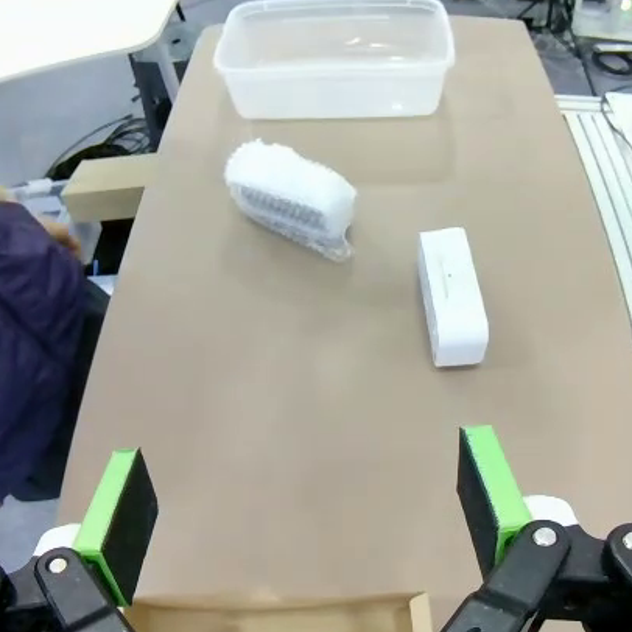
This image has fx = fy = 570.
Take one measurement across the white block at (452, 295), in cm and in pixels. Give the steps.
Actual size: about 13.7 cm
Edge pixels: (442, 231), (464, 364)
Size in the image = sqrt((464 - 442)^2 + (364 - 231)^2) = 135 px
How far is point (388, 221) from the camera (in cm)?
66.8
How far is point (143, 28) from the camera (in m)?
1.019
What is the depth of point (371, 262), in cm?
63.8
